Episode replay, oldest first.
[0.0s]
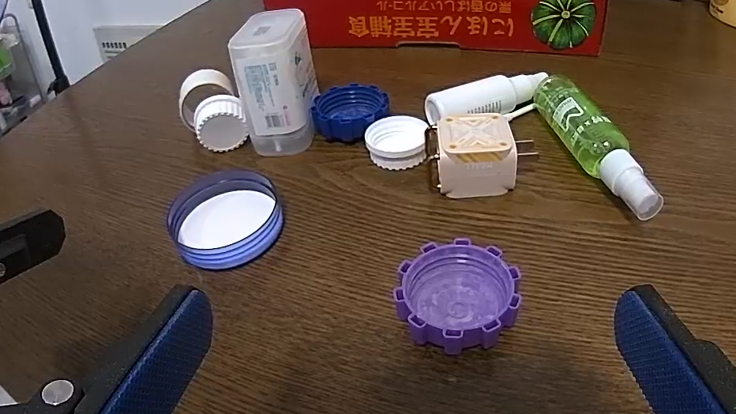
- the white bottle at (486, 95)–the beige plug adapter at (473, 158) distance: 7.7cm.
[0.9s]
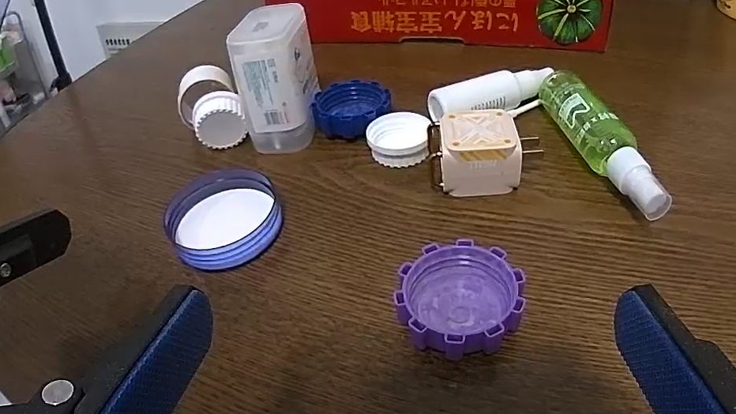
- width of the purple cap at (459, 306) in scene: 5.1cm.
